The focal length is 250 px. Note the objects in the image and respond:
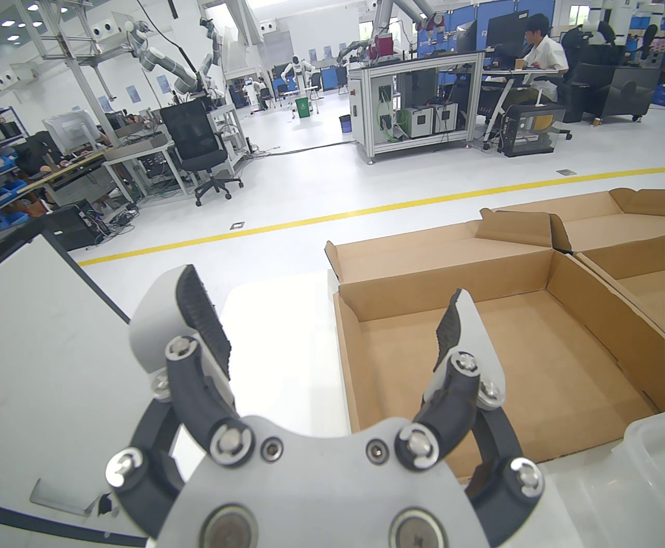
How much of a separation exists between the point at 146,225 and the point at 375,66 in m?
2.96

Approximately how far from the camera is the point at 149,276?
6.289ft

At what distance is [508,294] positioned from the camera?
1.181 feet

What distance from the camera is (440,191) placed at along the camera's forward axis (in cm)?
213.4

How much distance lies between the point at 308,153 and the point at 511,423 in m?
3.96

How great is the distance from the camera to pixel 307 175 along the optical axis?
2.93 meters

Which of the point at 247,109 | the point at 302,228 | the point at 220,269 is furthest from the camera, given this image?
the point at 247,109

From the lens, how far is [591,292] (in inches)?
11.20

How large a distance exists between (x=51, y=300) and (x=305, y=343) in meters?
0.44

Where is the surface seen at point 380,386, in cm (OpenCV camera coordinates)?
(6.7, 13.0, 29.4)

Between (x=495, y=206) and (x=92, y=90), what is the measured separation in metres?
5.45

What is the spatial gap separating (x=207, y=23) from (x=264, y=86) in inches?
109.99

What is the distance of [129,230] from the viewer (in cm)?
271.4

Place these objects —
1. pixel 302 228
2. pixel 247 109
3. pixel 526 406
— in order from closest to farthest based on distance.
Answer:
pixel 526 406, pixel 302 228, pixel 247 109

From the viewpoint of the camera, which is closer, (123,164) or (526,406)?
(526,406)

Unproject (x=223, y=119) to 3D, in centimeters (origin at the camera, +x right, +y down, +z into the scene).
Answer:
(-143.9, -228.0, 347.2)

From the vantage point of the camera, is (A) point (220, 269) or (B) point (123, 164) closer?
(A) point (220, 269)

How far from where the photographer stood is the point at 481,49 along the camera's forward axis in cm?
244.4

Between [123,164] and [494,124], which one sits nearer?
[494,124]

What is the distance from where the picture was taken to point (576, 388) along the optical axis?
0.25m

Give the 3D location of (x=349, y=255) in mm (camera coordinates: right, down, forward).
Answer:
(59, -51, 571)

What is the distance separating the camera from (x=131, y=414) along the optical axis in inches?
18.47

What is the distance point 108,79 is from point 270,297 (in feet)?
18.28
